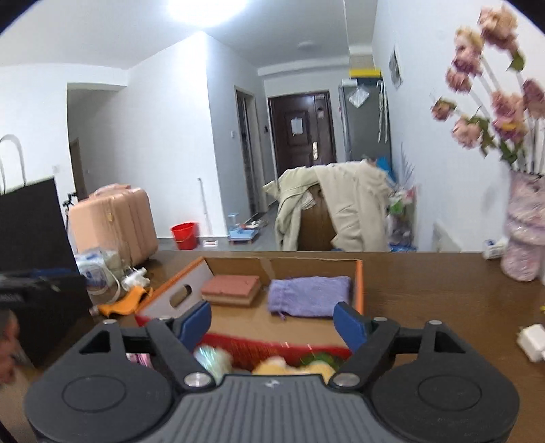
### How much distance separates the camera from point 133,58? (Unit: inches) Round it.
88 inches.

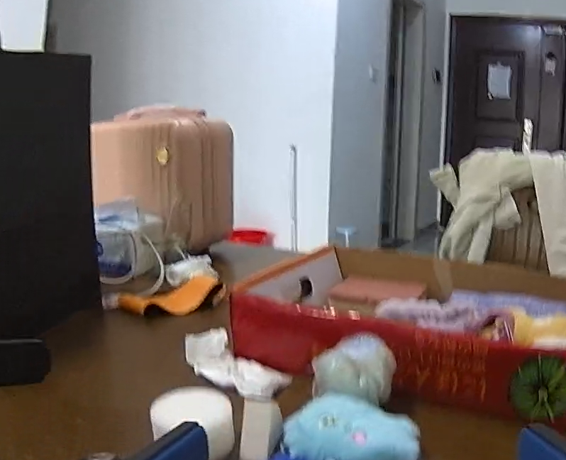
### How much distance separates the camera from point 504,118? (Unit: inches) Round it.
174 inches.

